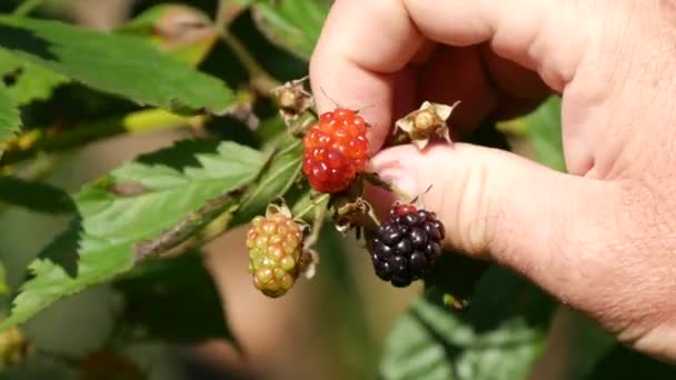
Tell me how far into the scene the black ripe blackberry located at x=406, y=245 sits, measured from the camera.
Depth: 40.7 centimetres.
Q: distance between the surface at x=525, y=221 and the green unripe blackberry located at x=275, y=251?
Estimated: 6.2 centimetres.
What is the Euclidean distance between the surface at x=57, y=280 and the black ripe blackberry located at x=406, y=245?
Around 8.9 centimetres, point to point.
Estimate how far from the lens the surface at x=576, y=8 is.
It's roughly 41.7 centimetres from the lens.
please estimate depth for the green unripe blackberry located at x=275, y=251
40.5 centimetres, roughly.
Estimate how far from the lens the surface at x=57, y=280 is.
The surface at x=57, y=280 sits about 43.8 centimetres away.
